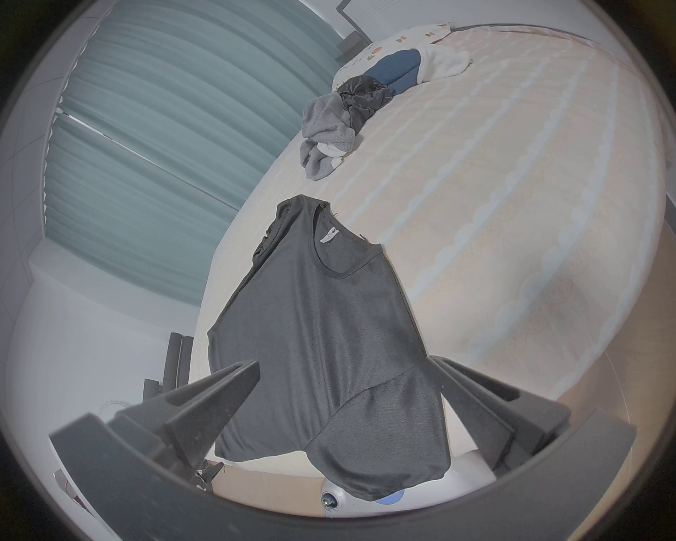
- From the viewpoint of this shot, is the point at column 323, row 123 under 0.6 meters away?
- yes
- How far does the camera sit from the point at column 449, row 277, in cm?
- about 15.0 centimeters
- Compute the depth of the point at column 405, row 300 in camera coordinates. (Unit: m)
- about 0.172 meters
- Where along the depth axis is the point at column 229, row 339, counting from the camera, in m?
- about 0.444 meters
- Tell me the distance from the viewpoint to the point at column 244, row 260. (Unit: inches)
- about 23.5 inches
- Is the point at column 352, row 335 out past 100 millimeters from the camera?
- yes
